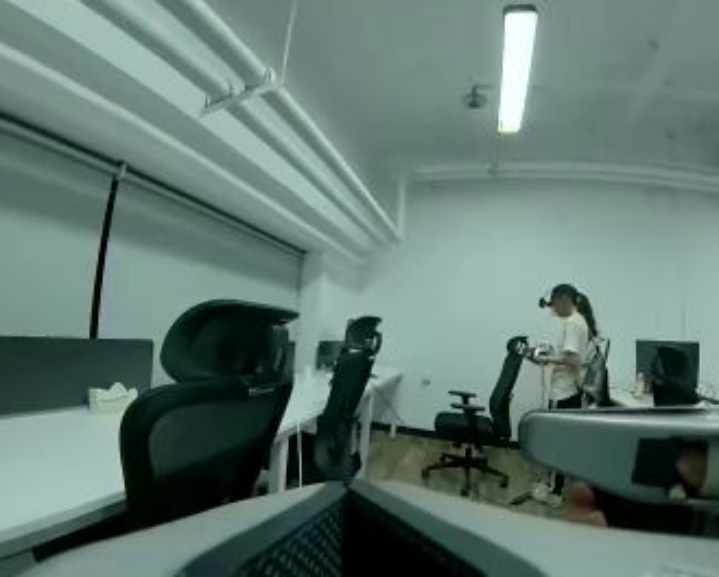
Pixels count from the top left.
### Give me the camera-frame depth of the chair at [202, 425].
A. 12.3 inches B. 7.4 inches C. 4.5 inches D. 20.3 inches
D

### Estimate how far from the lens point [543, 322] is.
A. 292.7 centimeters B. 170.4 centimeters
A

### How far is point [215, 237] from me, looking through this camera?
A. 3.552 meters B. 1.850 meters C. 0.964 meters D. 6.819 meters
B

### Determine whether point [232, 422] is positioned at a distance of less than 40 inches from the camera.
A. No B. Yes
B

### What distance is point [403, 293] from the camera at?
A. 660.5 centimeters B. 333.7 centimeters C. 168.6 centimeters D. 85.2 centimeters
B

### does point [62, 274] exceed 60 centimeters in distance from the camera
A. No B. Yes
B

